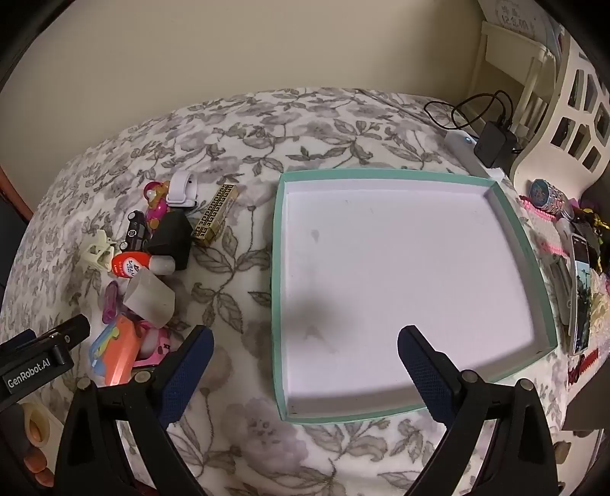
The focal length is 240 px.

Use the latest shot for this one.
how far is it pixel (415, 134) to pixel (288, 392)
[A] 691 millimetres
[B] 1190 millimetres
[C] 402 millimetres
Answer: [C] 402 millimetres
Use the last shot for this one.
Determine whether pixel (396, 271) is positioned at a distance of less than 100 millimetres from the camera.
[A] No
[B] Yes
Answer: [A] No
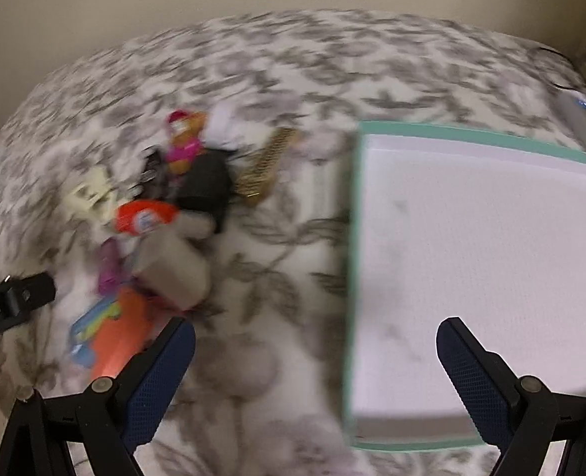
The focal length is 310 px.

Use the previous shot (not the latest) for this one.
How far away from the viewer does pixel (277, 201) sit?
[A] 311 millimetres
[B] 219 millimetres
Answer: [B] 219 millimetres
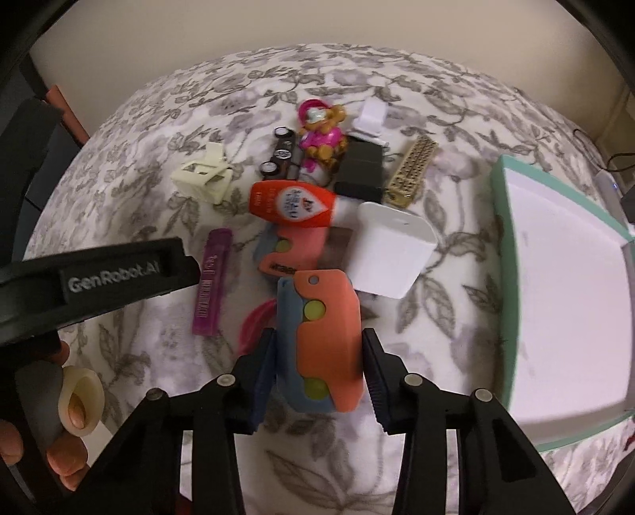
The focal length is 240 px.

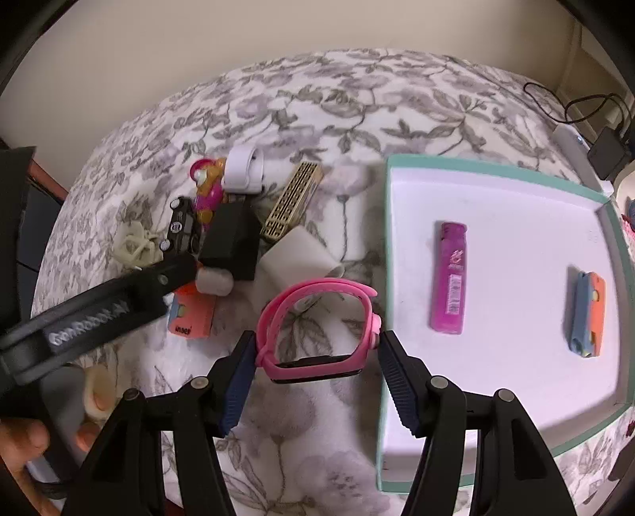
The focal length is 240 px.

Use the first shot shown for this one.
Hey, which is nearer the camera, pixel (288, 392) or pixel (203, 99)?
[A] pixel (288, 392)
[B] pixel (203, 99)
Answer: [A] pixel (288, 392)
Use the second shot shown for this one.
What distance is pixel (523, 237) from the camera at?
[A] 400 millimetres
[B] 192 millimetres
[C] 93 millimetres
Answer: [B] 192 millimetres
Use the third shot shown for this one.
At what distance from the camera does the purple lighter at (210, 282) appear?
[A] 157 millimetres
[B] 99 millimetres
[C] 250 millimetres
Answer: [A] 157 millimetres
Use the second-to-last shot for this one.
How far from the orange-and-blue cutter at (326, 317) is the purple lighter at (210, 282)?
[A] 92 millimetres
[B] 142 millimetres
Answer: [A] 92 millimetres
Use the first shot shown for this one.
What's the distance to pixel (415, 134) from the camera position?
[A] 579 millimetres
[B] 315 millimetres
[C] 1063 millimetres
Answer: [B] 315 millimetres
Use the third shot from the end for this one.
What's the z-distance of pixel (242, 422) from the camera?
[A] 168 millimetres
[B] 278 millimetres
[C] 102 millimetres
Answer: [A] 168 millimetres
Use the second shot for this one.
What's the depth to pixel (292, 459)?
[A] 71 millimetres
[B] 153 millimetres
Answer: [B] 153 millimetres
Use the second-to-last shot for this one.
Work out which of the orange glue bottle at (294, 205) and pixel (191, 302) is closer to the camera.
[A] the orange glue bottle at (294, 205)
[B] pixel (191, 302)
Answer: [A] the orange glue bottle at (294, 205)
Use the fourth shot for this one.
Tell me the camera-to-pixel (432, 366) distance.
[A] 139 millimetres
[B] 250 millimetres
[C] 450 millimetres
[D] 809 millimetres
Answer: [A] 139 millimetres
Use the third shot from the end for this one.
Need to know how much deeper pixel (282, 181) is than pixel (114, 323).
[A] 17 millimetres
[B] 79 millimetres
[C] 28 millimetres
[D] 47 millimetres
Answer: [B] 79 millimetres
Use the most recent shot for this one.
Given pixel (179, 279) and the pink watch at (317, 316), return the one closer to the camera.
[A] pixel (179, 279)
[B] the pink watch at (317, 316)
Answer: [A] pixel (179, 279)
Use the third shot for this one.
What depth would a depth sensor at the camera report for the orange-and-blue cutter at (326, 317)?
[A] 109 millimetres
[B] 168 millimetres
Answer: [A] 109 millimetres
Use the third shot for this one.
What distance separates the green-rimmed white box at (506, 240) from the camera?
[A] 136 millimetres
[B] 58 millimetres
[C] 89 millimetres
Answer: [A] 136 millimetres
